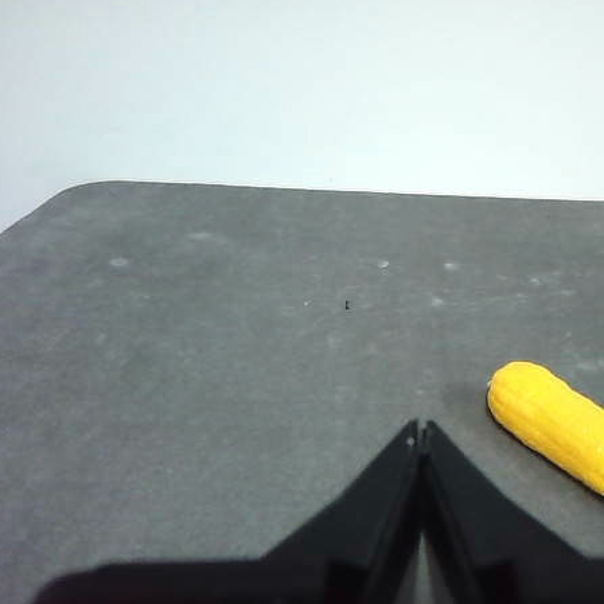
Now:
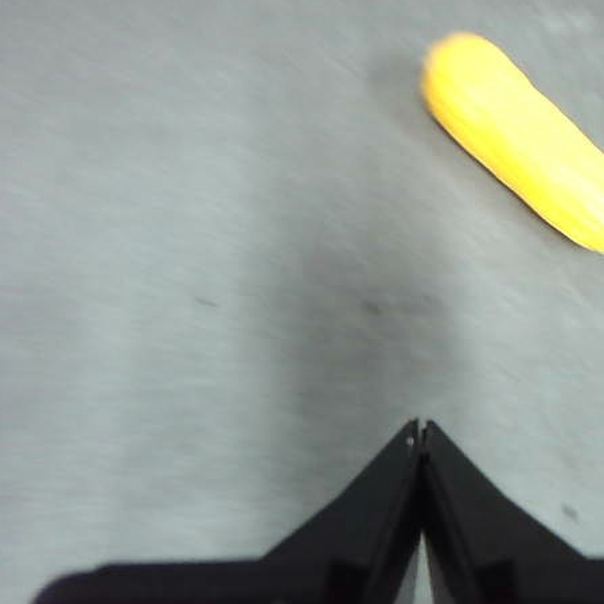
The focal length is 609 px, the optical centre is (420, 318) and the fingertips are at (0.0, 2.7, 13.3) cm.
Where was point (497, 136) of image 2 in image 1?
[550, 424]
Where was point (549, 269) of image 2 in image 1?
out of view
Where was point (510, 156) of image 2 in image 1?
[563, 438]
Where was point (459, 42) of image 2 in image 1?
[514, 363]
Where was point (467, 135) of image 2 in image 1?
[525, 428]
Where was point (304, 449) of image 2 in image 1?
out of view
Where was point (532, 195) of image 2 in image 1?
[586, 472]
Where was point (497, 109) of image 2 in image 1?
[548, 404]
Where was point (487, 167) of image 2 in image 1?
[546, 455]
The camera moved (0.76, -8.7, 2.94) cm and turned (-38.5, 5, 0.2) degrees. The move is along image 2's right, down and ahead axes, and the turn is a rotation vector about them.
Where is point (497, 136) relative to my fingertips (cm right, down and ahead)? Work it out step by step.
In image 1: (550, 424)
Lens distortion: small
Corrected for the turn = (550, 424) rotated by (38.5, -5, -0.2) degrees = (505, -13)
Parallax in y = -13 − 136 = -149 px
Pixels from centre = -13 − 318 = -331 px
Depth = (focal length × move down − pixels from centre × move ahead) ÷ parallax = (609 × (-8.7) − (-331) × 2.94) ÷ (-149) = (-5298.3 − (-973.14)) ÷ (-149) = -4325.16 ÷ (-149) = 29.0 cm
Right of the camera = (x − centre x) × depth ÷ focal length = (497 − 420) × 29.0 ÷ 609 = 3.7 cm
Down from the camera = (y − centre y) × depth ÷ focal length = (136 − 318) × 29.0 ÷ 609 = -8.7 cm
From the fingertips = (right, down, depth) − fingertips = (3.7, -8.7, 29.0) − (0.0, 2.7, 13.3) = (3.7, -11.4, 15.7) cm
Is that point where the fingertips would close? no
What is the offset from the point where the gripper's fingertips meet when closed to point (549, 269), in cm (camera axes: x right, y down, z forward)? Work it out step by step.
In image 1: out of view, so can't triangulate
Estimated depth ≈ 30.0 cm
Right of the camera = (x − centre x) × depth ÷ focal length = (549 − 420) × 30.0 ÷ 609 = 6.4 cm
Down from the camera = (y − centre y) × depth ÷ focal length = (269 − 318) × 30.0 ÷ 609 = -2.4 cm
From the fingertips = (right, down, depth) − fingertips = (6.4, -2.4, 30.0) − (0.0, 2.7, 13.3) = (6.4, -5.1, 16.7) cm
Is that point where the fingertips would close? no
